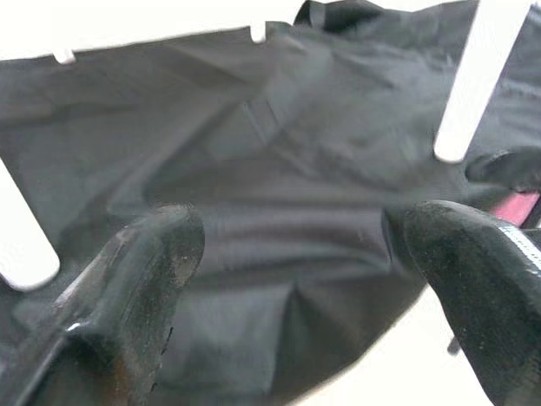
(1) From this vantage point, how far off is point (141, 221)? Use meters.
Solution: 0.082 m.
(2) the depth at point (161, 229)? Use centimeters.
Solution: 7.9 cm.
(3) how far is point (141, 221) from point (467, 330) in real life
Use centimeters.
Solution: 7.5 cm.
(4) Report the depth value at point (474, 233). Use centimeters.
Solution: 7.2 cm.
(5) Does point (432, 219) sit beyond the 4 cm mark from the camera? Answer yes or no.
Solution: Yes.
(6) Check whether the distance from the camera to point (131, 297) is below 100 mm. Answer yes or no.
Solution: Yes.
